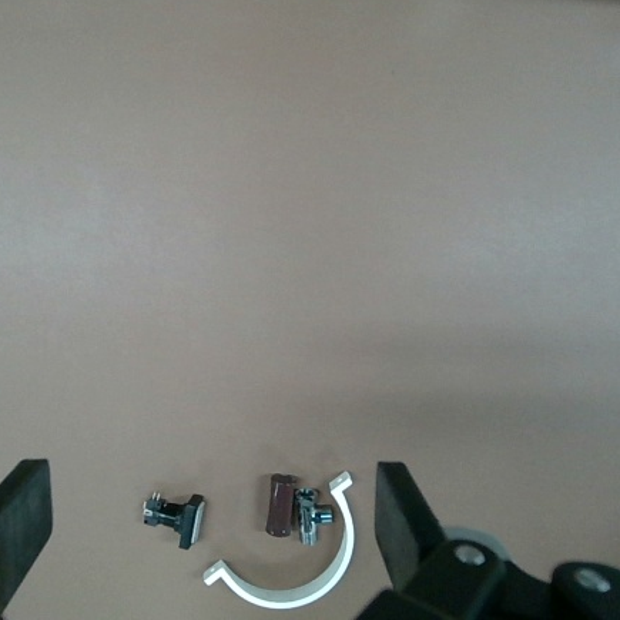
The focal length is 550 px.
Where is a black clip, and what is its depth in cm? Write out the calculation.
Location: (176, 513)
Edges: (142, 520), (201, 522)
Span in pixels = √((201 − 142)² + (522 − 520)²) = 59 px
Actual span ≈ 6.6 cm
Distance from the camera = focal length × actual span / span in pixels = 550 × 6.6 / 59 = 61.5 cm
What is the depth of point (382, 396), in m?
0.629
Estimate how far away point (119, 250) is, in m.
0.626
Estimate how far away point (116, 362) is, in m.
0.627
